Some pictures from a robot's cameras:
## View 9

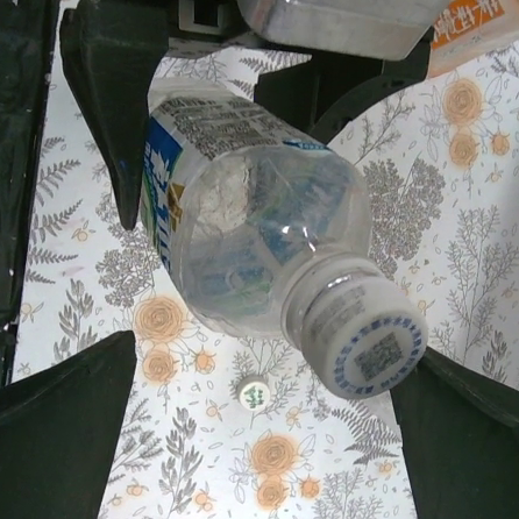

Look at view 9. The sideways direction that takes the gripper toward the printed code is right.
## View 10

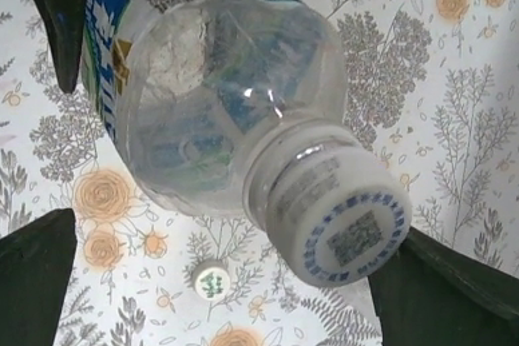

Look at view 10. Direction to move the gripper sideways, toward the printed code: right.
